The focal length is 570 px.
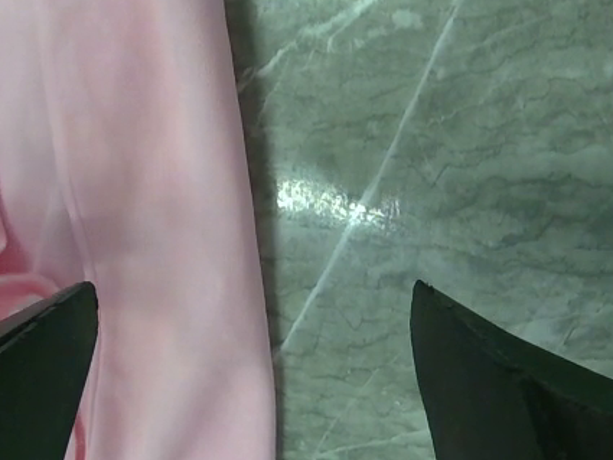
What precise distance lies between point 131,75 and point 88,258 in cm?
8.9

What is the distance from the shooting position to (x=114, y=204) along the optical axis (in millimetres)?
231

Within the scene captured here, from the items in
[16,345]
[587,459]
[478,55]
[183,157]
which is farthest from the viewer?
[183,157]

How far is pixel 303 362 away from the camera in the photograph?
0.226 meters

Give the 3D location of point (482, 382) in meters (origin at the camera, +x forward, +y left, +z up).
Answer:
(0.098, -0.030, -0.026)

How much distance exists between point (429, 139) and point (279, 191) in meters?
0.056

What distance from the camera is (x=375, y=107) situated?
0.596 ft

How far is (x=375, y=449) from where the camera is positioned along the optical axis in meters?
0.227

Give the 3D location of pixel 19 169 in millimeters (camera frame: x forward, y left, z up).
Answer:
(248, 130, 27)

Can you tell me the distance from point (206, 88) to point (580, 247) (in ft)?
0.421

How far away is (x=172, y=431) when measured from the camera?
263mm

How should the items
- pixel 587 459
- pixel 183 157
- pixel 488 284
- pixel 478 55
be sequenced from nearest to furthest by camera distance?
pixel 587 459 → pixel 478 55 → pixel 488 284 → pixel 183 157

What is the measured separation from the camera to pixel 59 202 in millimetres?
245

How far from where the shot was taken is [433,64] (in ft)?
0.560

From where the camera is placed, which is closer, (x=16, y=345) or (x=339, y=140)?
(x=16, y=345)

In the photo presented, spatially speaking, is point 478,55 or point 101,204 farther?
point 101,204

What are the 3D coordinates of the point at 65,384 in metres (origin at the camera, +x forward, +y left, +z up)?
(0.124, 0.054, -0.035)

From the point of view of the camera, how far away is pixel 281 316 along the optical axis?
22.3 centimetres

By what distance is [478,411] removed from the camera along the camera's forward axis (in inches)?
3.97

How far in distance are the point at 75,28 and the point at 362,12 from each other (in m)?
0.108

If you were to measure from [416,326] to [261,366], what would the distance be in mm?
100

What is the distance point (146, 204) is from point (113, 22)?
0.227 feet

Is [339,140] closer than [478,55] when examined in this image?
No
